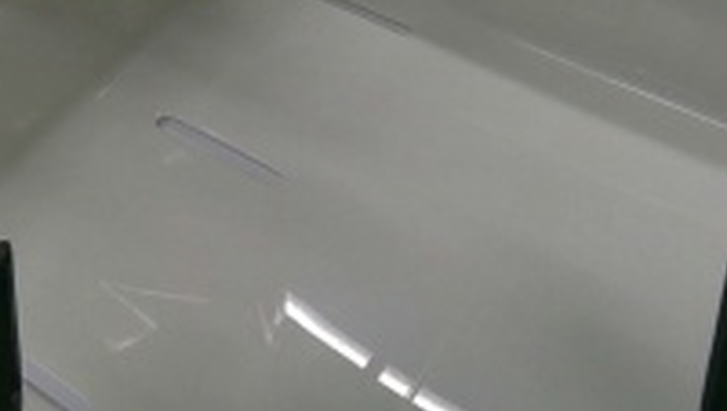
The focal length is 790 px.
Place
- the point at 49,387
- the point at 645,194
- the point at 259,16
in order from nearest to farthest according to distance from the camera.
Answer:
the point at 49,387, the point at 645,194, the point at 259,16

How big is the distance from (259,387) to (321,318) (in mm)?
18

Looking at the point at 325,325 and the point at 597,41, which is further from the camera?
the point at 597,41

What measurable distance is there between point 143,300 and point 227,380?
0.025 metres

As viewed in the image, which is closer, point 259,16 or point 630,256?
point 630,256

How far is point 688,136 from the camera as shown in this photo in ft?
0.597

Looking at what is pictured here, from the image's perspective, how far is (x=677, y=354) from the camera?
0.154 meters

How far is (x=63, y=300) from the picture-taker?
15.8 cm

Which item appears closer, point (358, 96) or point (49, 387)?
point (49, 387)

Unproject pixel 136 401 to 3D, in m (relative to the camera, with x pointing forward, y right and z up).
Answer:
(0.147, -0.043, -0.037)

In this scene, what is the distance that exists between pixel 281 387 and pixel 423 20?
0.332 feet

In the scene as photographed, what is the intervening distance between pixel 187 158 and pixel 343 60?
46 mm

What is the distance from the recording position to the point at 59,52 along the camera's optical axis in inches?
6.84

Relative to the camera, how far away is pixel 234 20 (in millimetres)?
201

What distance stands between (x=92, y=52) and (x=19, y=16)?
0.078ft

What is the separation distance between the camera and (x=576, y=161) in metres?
0.178

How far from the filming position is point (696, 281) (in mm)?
163

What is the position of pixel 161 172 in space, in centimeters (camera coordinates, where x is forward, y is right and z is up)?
(17.5, -4.6, 0.7)

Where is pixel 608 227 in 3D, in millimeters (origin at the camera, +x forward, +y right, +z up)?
(169, 50, -5)

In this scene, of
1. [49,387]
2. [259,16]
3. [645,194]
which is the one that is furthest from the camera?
[259,16]

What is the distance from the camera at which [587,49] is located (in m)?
0.190

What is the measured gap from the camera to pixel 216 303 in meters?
0.158

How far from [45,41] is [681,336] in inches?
5.69
